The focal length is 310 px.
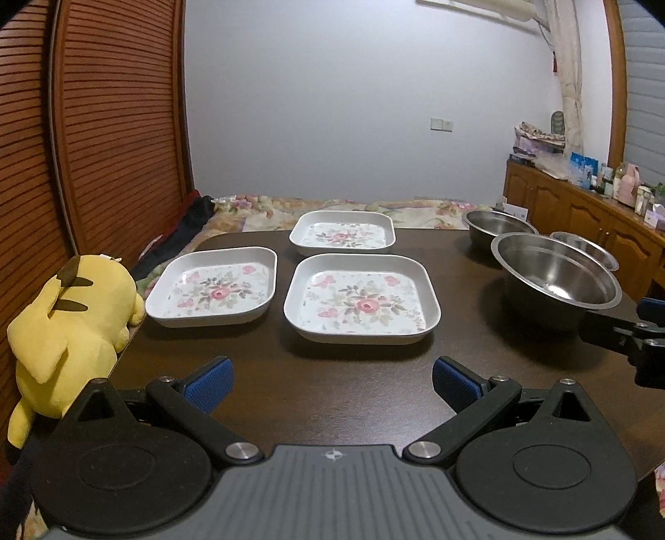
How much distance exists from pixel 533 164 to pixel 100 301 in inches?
96.37

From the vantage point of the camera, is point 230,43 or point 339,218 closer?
point 339,218

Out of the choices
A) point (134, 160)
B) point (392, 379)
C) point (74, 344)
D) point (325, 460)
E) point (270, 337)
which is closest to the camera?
point (325, 460)

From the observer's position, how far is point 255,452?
0.195 ft

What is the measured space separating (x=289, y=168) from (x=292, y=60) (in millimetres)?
841

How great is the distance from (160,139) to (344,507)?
4.426 ft

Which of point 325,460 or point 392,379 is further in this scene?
point 392,379

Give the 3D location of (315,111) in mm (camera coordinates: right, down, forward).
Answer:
(-145, -1252, 1942)

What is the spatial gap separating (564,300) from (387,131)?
2136 millimetres

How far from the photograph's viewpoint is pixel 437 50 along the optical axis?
5.448ft

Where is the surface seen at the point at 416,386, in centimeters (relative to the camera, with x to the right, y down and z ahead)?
(6.5, 8.0, 23.5)

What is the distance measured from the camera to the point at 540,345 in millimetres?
267

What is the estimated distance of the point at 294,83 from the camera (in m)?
1.824

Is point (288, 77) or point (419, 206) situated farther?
point (288, 77)

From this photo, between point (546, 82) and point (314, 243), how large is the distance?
2.685 metres

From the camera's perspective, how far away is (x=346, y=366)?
256 mm

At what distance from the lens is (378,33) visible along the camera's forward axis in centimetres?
161.5

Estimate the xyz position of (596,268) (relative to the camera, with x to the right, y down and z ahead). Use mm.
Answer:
(338, -24, 293)

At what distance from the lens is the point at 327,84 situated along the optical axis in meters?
1.832

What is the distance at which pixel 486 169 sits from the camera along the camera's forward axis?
2132 millimetres

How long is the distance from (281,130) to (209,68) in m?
0.784

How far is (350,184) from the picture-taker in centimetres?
223.7

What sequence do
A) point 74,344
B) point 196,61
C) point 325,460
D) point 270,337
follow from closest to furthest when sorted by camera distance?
1. point 325,460
2. point 270,337
3. point 74,344
4. point 196,61
